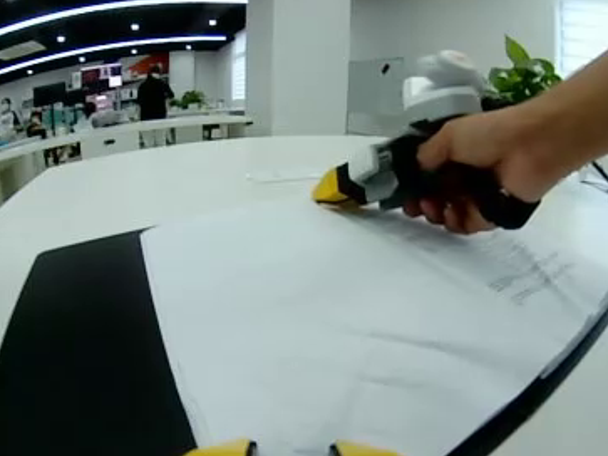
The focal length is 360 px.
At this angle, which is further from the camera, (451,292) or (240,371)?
(451,292)

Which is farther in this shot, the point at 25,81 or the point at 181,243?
the point at 25,81

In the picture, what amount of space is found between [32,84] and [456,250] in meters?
7.725

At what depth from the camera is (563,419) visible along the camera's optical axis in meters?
0.116

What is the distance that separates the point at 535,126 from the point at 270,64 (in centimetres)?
277.0

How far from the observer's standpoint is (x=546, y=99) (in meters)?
0.191

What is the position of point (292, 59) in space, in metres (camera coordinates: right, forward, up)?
(-0.086, 2.667, 1.393)

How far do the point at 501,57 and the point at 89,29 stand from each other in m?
6.197

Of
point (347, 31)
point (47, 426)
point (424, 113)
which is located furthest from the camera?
point (347, 31)

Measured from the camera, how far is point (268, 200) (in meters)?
0.412

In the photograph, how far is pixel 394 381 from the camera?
14.0cm

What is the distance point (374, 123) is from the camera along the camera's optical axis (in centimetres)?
346.4

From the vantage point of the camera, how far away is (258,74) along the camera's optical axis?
9.291 ft

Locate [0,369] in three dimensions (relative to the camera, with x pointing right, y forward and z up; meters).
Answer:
(-0.170, 0.130, -0.070)

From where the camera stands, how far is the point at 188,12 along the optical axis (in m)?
5.222

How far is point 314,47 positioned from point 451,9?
4.375 ft

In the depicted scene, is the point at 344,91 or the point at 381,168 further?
the point at 344,91

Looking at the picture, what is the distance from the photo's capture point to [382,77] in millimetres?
3234

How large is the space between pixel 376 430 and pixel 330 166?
54.6 centimetres

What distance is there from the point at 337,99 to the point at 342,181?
291.6 centimetres

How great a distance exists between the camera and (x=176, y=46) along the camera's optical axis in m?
6.055

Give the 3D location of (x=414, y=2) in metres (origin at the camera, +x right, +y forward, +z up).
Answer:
(1.097, 2.894, 2.310)

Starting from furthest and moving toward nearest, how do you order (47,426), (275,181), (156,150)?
(156,150), (275,181), (47,426)
